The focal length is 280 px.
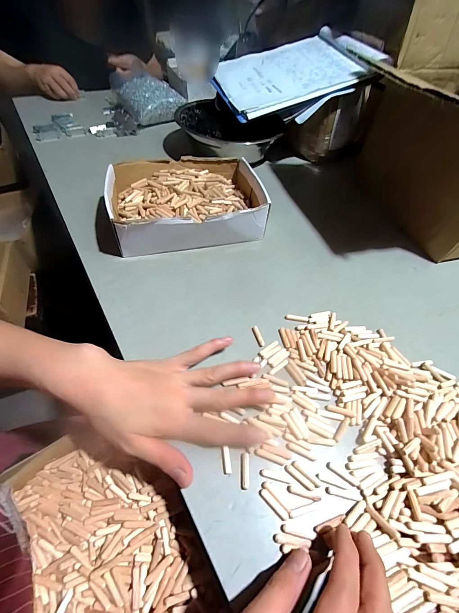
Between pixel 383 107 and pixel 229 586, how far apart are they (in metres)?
0.759

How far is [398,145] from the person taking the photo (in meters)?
0.530

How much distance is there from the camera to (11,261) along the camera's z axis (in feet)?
2.243

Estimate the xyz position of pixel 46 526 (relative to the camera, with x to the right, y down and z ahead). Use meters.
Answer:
(-0.193, 0.231, 0.293)

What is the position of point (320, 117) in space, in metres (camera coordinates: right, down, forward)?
(0.191, -0.395, 0.583)

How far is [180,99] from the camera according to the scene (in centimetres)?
70.8

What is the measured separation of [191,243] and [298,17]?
61.3 cm

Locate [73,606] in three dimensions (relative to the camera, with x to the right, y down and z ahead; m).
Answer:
(-0.142, 0.274, 0.254)

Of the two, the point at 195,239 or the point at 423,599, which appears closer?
the point at 423,599

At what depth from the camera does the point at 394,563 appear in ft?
0.738

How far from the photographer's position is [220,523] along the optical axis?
0.240m

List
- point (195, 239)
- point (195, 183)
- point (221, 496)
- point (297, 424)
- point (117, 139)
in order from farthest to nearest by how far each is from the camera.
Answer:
point (117, 139) → point (195, 183) → point (195, 239) → point (297, 424) → point (221, 496)

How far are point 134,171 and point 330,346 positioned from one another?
0.432 m

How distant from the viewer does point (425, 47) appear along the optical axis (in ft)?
1.539

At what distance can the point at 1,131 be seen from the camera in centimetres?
91.5

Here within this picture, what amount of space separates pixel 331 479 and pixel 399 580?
7.7 cm

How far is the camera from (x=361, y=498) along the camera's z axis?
254 millimetres

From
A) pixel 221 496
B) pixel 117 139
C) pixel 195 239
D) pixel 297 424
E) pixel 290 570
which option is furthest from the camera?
pixel 117 139

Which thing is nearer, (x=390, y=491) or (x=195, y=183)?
(x=390, y=491)

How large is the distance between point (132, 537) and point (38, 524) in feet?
0.351

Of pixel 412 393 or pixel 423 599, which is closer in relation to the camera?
pixel 423 599

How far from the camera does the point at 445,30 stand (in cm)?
46.5

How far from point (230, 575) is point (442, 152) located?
2.060 feet
